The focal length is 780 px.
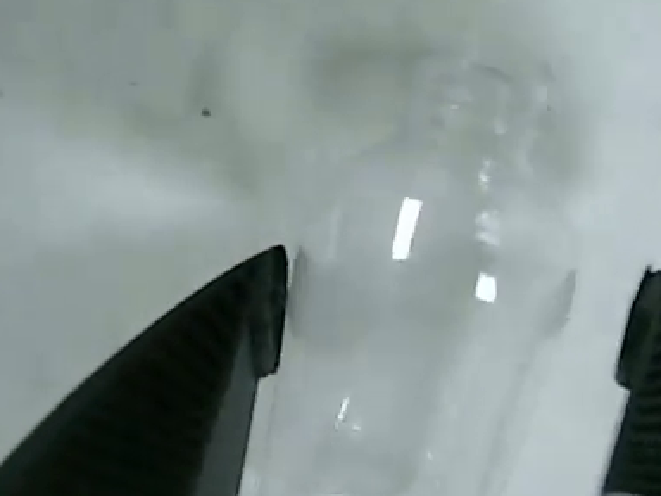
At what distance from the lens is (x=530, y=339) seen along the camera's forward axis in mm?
147

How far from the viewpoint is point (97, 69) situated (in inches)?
5.06

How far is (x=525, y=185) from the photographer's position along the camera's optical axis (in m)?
0.134

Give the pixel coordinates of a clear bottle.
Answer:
(420, 353)

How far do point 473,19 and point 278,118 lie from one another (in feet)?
0.118

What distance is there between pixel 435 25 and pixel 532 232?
1.61 inches

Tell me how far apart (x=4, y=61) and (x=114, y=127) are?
2.0 cm

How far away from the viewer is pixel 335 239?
0.139 m

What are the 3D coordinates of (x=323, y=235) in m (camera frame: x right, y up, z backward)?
(-0.001, 0.002, -0.139)

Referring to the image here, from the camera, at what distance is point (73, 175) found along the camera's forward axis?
5.42 inches

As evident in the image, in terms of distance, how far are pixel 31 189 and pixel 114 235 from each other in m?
0.016

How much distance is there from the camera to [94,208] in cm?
14.0

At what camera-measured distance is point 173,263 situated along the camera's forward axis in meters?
0.145

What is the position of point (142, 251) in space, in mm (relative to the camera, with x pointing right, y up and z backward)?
(-34, -1, -144)

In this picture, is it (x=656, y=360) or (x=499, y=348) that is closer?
(x=656, y=360)

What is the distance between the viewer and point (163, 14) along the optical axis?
12.3 centimetres
